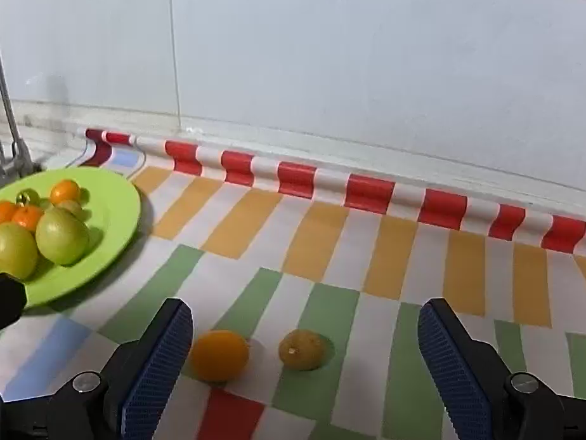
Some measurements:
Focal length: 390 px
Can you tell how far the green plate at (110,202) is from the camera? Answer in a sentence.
The estimated depth of the green plate at (110,202) from the camera is 36.3 centimeters.
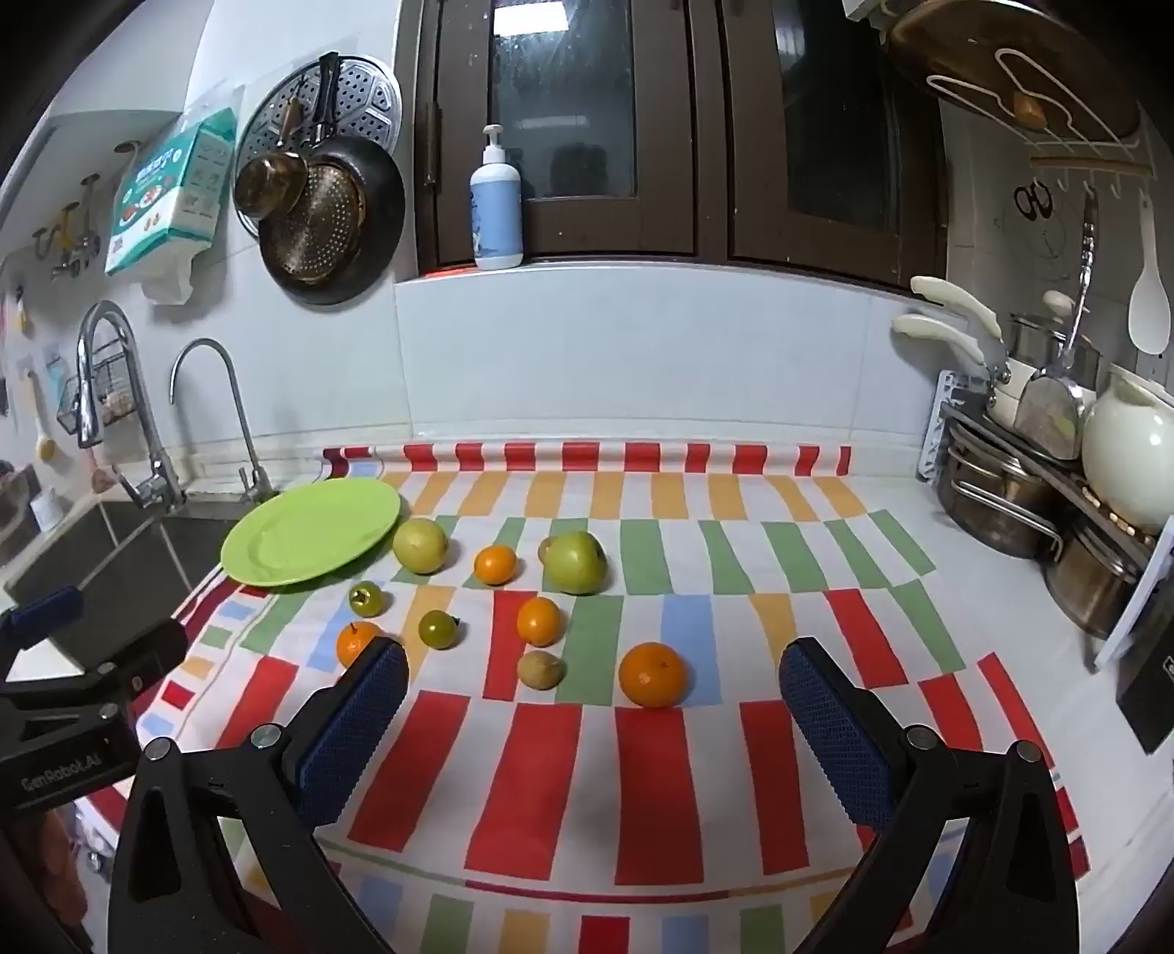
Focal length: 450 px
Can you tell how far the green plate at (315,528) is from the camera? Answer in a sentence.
The estimated depth of the green plate at (315,528) from the camera is 43.8 centimeters.
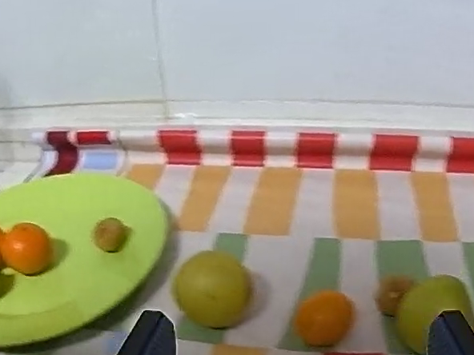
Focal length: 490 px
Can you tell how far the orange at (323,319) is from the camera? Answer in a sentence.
The estimated depth of the orange at (323,319) from the camera is 28.4 centimeters.
